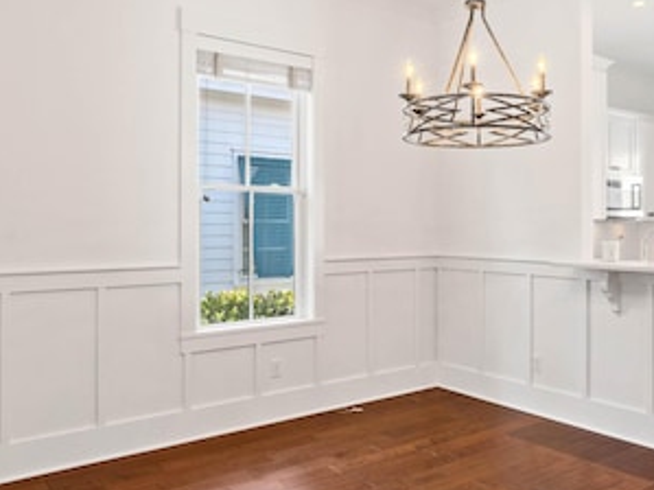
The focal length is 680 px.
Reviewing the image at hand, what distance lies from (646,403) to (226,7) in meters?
3.56

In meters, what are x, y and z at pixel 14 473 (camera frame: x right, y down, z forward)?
(-1.57, 1.16, 3.76)

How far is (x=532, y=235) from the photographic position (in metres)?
4.56

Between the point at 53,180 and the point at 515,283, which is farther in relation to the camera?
the point at 515,283

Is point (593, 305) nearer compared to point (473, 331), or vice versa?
point (593, 305)

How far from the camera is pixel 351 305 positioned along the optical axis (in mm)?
4942

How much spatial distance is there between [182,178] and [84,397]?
134 cm

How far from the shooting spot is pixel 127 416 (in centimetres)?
409

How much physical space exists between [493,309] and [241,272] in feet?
5.98

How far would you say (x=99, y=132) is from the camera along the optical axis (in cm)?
396

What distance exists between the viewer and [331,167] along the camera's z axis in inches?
190

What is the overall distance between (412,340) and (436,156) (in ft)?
4.79

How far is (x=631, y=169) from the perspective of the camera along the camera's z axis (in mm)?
6572

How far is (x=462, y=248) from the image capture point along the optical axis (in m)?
5.12

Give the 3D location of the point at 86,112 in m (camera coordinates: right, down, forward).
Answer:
(-1.30, -0.74, 3.91)

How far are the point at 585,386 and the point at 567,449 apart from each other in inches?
21.3

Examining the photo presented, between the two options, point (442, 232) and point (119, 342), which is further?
point (442, 232)

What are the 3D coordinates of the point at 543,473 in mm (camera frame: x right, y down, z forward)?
(1152, 1204, 3507)

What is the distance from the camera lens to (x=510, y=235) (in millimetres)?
4729

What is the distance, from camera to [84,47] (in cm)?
389

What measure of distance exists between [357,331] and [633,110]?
4371 millimetres
